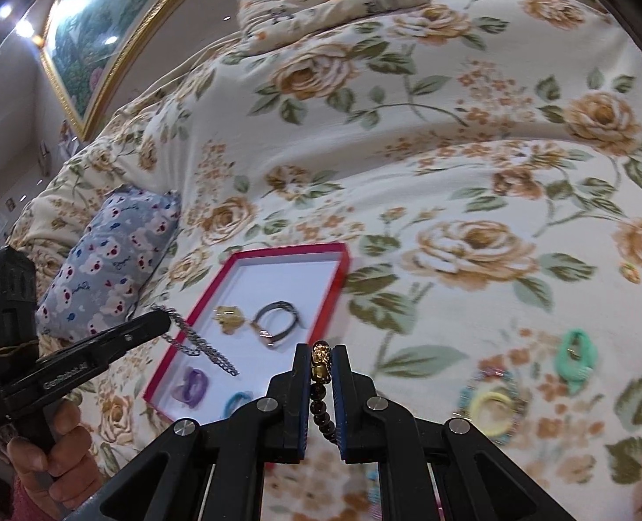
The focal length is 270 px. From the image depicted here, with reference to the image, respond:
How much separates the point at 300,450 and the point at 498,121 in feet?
1.708

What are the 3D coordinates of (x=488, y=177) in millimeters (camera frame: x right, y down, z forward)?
(254, -131, 342)

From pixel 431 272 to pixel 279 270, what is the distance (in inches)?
8.94

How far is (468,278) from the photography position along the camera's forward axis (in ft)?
0.826

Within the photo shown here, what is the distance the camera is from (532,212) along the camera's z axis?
0.877 feet

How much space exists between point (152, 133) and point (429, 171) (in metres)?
0.812

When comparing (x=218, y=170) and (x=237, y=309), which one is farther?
(x=218, y=170)

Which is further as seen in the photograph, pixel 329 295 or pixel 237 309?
pixel 237 309

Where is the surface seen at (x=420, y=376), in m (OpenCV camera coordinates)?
(0.087, 0.098, 0.206)

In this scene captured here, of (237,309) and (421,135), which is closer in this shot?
(237,309)

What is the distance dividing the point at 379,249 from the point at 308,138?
300 mm

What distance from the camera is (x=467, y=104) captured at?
1.199 ft

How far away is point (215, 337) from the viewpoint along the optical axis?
0.354 meters

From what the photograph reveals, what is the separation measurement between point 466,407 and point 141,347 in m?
0.583

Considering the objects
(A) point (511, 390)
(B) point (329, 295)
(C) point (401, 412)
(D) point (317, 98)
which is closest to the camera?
(C) point (401, 412)

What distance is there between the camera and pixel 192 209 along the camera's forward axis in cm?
69.3

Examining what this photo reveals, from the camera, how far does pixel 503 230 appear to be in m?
0.270

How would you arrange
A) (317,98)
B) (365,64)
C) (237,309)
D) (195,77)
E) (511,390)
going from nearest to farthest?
(511,390), (237,309), (365,64), (317,98), (195,77)

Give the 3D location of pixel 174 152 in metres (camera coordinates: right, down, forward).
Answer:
(-0.423, -0.326, 0.660)

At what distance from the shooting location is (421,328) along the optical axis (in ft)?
0.794

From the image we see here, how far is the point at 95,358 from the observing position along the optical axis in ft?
0.359

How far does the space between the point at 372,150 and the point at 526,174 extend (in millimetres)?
284

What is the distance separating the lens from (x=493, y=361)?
18.1 centimetres
